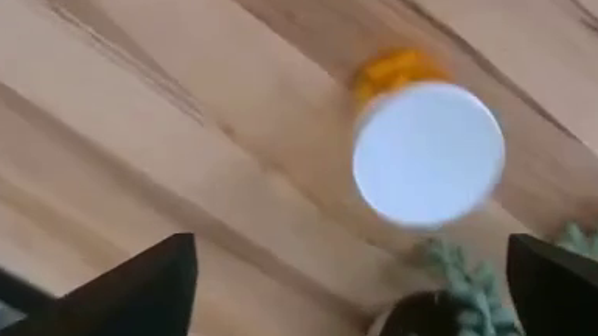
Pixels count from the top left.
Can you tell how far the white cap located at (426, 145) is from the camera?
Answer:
Depth: 0.145m.
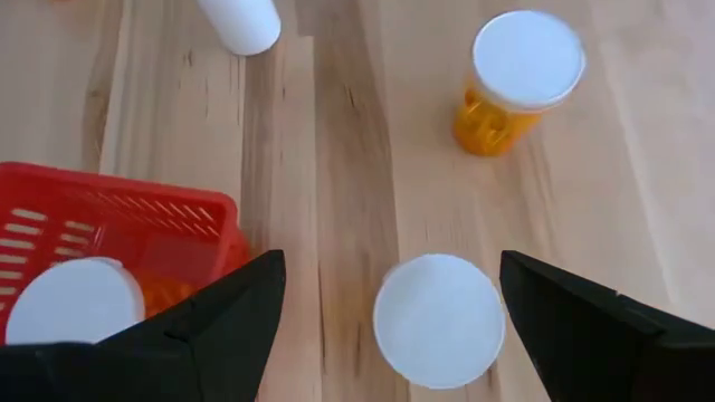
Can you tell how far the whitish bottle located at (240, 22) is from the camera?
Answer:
Depth: 0.206m.
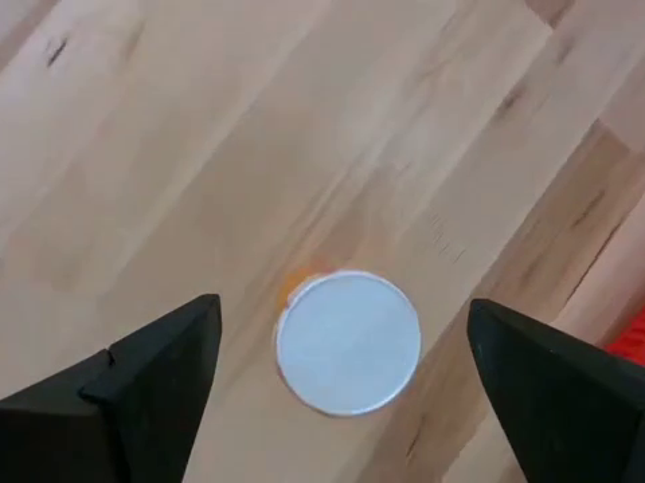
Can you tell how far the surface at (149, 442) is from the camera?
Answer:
Depth: 0.069m.
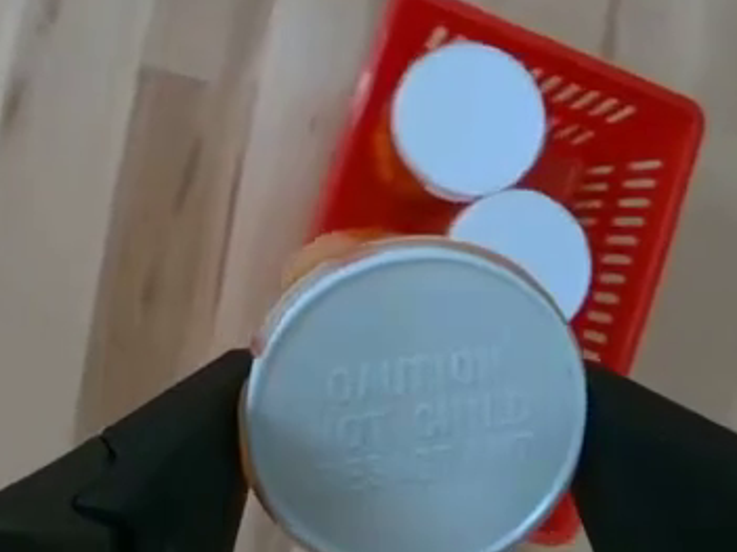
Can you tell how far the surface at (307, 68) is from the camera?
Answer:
Depth: 0.258m.
